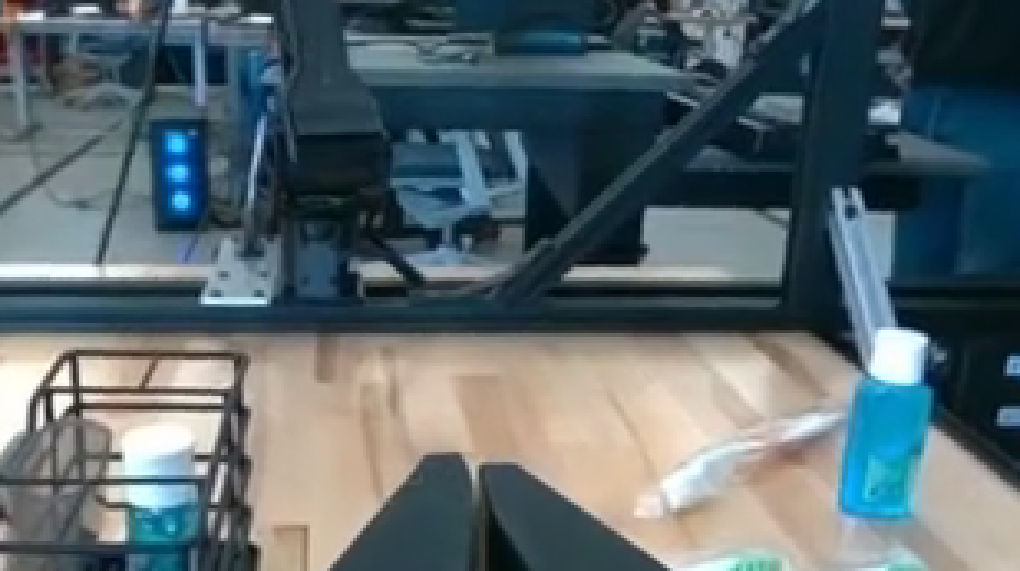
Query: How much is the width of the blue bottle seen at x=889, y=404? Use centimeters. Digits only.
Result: 3.9
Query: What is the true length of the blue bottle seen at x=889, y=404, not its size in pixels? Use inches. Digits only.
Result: 3.9
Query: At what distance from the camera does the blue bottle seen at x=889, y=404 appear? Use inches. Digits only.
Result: 20.3
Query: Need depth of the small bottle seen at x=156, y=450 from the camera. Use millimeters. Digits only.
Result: 363
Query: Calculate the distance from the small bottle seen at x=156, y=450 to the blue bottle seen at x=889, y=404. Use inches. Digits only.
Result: 14.0
